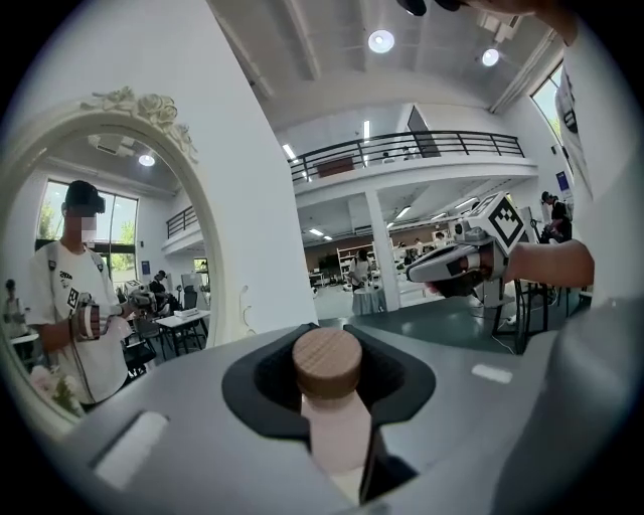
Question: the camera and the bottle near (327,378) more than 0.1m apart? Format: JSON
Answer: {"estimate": false}

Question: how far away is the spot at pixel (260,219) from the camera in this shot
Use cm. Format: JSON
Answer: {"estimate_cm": 55.3}

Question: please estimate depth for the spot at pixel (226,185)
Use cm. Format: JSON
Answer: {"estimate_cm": 37.8}

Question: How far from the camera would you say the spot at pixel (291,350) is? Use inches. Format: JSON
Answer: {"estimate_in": 3.3}

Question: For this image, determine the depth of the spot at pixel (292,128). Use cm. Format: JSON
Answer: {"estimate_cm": 325.6}

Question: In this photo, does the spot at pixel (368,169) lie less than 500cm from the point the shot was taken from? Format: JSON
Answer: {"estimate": true}

